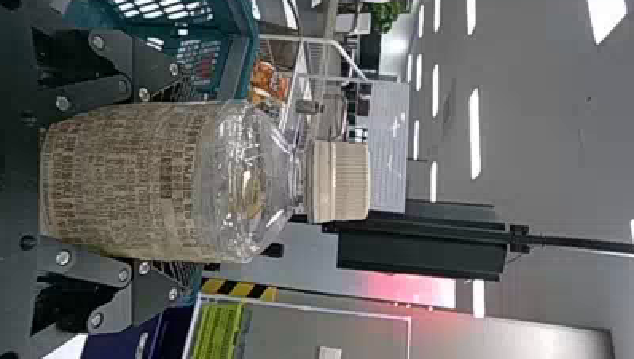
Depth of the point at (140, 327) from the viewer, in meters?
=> 1.560
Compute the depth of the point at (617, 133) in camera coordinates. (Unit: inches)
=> 82.6
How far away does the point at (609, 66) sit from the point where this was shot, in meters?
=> 2.300
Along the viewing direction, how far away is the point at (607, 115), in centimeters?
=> 221.4
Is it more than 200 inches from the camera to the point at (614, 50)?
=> No
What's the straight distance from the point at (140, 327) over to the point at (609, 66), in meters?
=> 3.240
